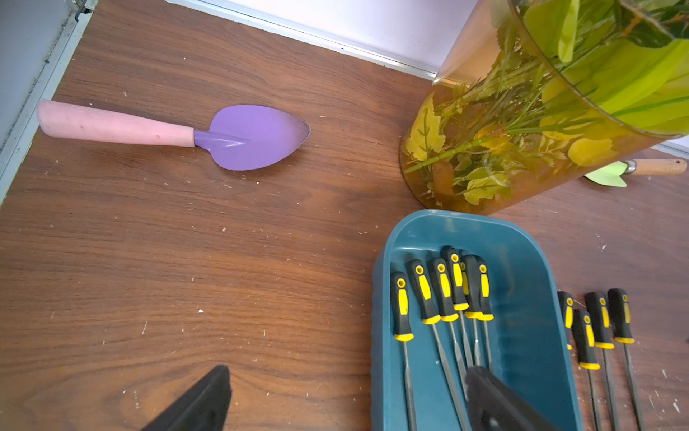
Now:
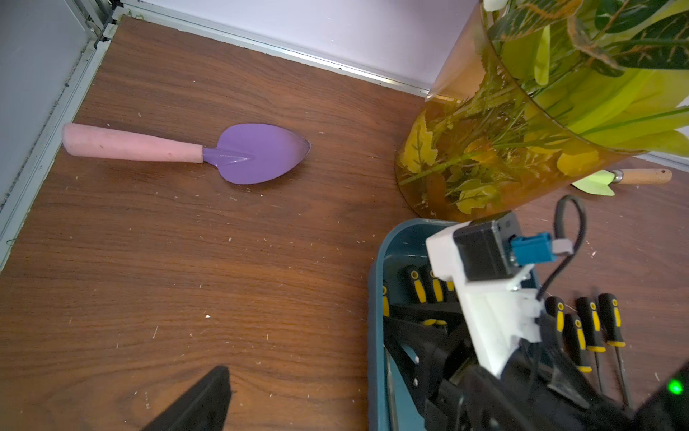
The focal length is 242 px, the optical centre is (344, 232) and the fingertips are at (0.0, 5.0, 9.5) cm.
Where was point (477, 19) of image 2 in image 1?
out of view
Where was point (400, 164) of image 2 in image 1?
[405, 151]
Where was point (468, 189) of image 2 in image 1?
[476, 178]
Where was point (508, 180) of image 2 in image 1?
[520, 168]
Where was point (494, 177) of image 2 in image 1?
[505, 166]
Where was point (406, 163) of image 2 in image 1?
[412, 150]
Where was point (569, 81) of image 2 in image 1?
[594, 59]
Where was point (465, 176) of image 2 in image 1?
[474, 164]
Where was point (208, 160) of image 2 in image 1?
[200, 144]
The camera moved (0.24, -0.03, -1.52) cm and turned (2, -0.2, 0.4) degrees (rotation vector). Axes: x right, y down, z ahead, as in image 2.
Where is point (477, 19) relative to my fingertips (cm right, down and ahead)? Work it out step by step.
Match in image 1: out of view, so can't triangulate
Depth ≈ 17.5 cm
Right of the camera ≈ 9.6 cm
Down from the camera ≈ -14.5 cm
From the fingertips = (right, down, depth) − fingertips = (9.6, -14.5, 17.5) − (0.0, 5.0, 9.5) = (9.6, -19.5, 8.0) cm
If I closed now, would that point be between the fingertips? no
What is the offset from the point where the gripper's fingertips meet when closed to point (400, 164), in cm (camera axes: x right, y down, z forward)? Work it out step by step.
Match in image 1: (405, 151)
Lens distortion: small
With the camera's turn undone = (405, 151) rotated by (-2, 0.2, -0.4) degrees = (405, 160)
Disparity in x = 405 − 400 = 5 px, too small to triangulate
Depth ≈ 30.8 cm
Right of the camera ≈ 7.1 cm
Down from the camera ≈ -8.1 cm
From the fingertips = (right, down, depth) − fingertips = (7.1, -8.1, 30.8) − (0.0, 5.0, 9.5) = (7.1, -13.1, 21.3) cm
If I closed now, would that point be between the fingertips? no
